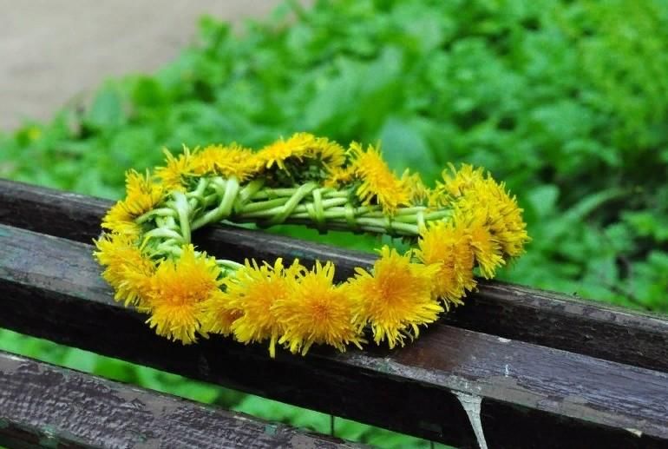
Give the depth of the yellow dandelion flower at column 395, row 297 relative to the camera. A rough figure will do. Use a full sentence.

From the viewpoint of this photo, the yellow dandelion flower at column 395, row 297 is 601 millimeters away.

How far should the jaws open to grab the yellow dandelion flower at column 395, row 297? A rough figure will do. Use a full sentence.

The breadth of the yellow dandelion flower at column 395, row 297 is about 41 millimeters.

